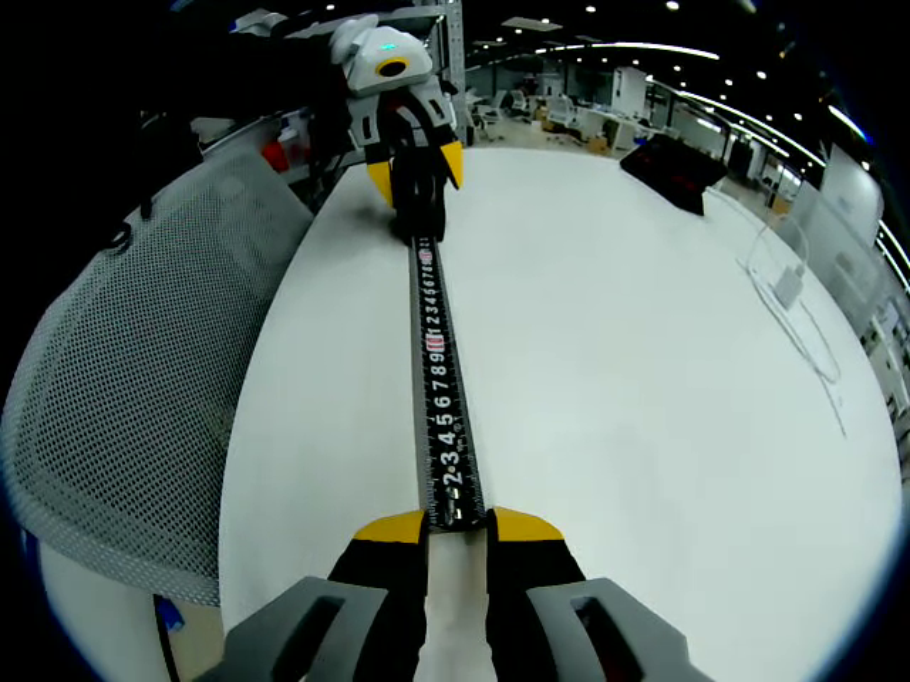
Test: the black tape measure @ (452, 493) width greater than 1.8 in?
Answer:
no
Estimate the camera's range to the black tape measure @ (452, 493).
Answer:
12.1 cm
